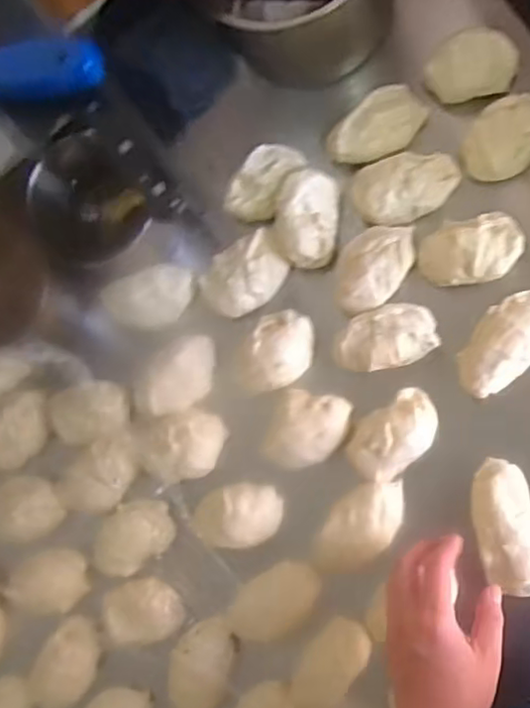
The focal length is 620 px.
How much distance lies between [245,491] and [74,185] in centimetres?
34.6

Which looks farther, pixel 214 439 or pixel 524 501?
pixel 214 439

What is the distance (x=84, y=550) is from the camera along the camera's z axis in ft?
2.180

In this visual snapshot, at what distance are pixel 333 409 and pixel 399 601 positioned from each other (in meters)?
0.205

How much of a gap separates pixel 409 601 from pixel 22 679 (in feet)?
1.437

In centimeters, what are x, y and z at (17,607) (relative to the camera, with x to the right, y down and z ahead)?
(-26.0, 27.5, 68.0)

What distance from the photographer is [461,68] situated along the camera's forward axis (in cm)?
63.2

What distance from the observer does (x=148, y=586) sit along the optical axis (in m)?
0.629

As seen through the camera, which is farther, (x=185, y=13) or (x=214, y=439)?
(x=185, y=13)

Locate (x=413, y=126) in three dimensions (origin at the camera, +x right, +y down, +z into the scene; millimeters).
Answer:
(150, -214, 645)

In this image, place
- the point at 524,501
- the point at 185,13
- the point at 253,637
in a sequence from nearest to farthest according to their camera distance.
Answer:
1. the point at 524,501
2. the point at 253,637
3. the point at 185,13

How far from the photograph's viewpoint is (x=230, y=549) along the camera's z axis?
2.003ft

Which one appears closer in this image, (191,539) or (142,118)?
(191,539)

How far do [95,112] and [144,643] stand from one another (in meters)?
0.466

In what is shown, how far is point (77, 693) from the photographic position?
636mm

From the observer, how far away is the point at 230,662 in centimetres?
59.2

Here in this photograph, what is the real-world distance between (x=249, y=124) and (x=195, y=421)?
1.100 ft

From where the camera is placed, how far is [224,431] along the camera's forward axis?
2.170 ft

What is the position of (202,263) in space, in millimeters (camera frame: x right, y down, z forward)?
(-62, -92, 753)

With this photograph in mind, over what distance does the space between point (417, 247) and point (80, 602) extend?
1.665 ft

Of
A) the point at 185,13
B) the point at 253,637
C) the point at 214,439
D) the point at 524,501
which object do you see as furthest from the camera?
the point at 185,13

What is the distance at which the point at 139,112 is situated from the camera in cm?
73.8

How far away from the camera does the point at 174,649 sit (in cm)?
61.2
